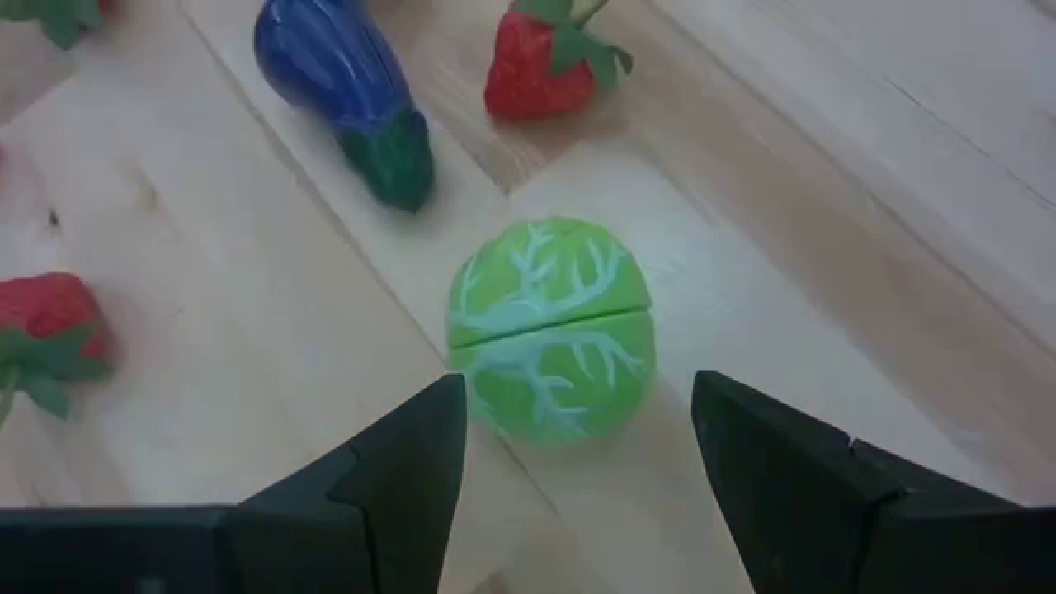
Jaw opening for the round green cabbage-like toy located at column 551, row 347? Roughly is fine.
Approximately 0.05 meters.

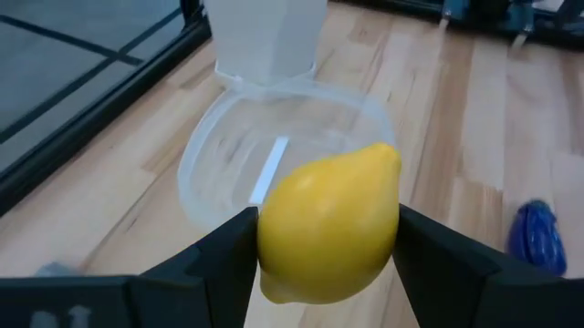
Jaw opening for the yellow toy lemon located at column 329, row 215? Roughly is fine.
Approximately 0.04 meters.

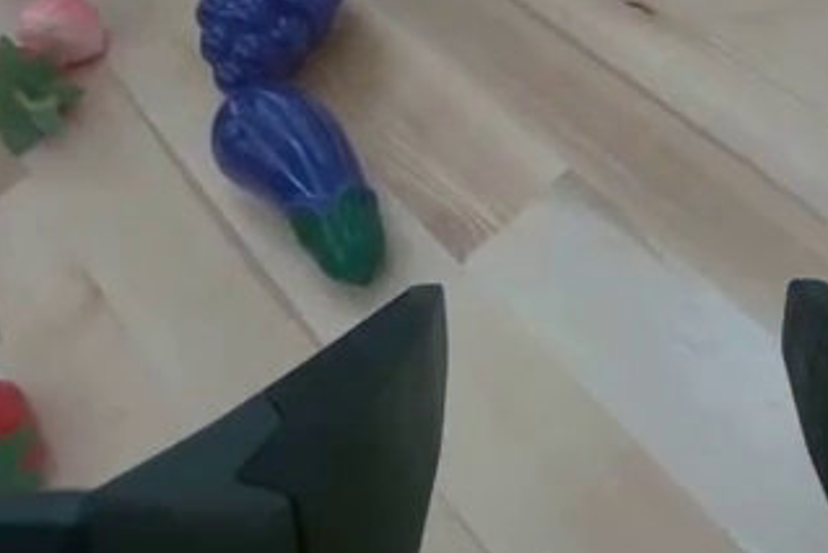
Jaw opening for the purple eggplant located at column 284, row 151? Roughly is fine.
Approximately 0.03 meters.

